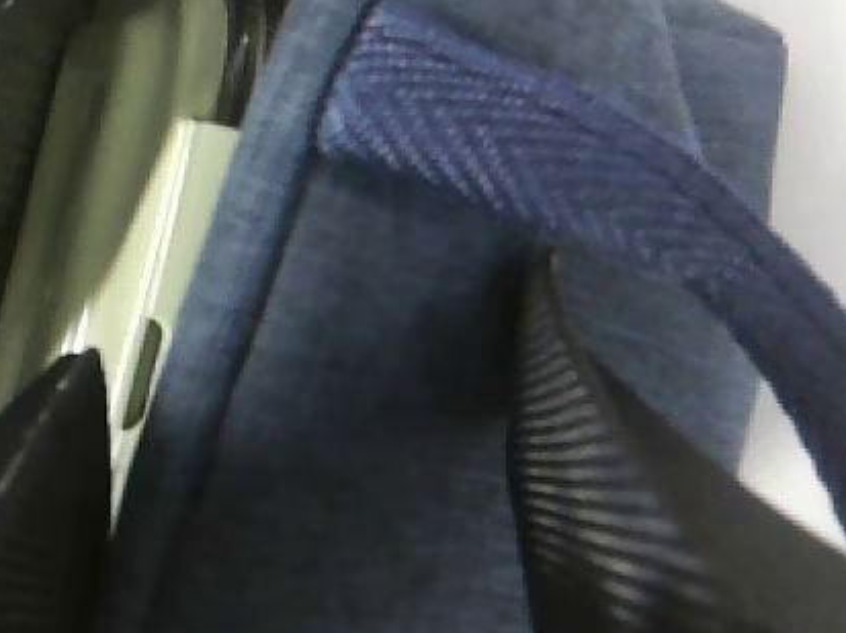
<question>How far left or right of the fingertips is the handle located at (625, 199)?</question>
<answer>3 cm to the right</answer>
